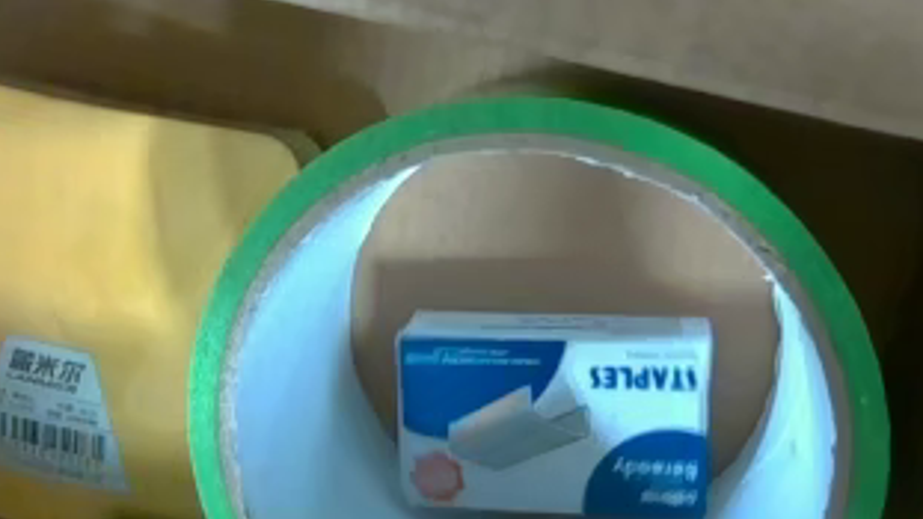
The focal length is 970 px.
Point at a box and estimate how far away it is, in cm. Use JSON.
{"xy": [550, 425], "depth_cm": 15.9}
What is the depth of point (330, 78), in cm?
16.4
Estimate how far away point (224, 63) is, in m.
0.17
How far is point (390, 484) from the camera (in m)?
0.16
